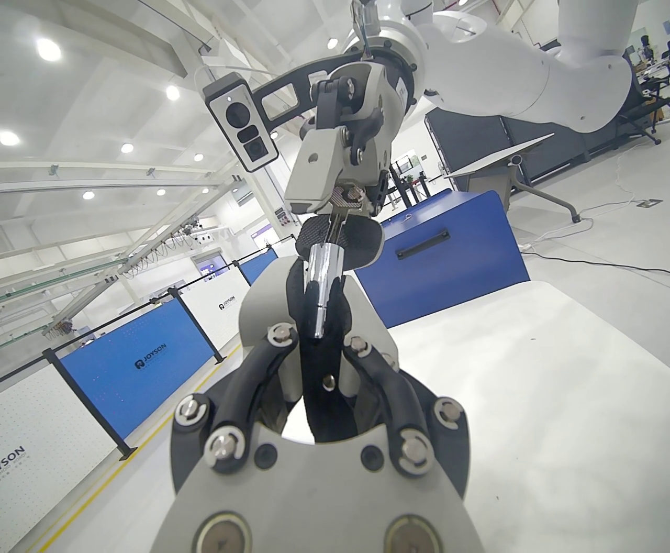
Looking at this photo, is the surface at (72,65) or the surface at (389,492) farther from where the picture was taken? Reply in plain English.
Between the surface at (72,65) and the surface at (389,492), the one lying at greater depth is the surface at (72,65).
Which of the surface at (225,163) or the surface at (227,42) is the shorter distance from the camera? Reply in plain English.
From the camera's viewpoint, the closer of the surface at (225,163) and the surface at (227,42) is the surface at (227,42).
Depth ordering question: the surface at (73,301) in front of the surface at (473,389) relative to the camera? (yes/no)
no
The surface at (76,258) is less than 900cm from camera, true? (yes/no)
yes
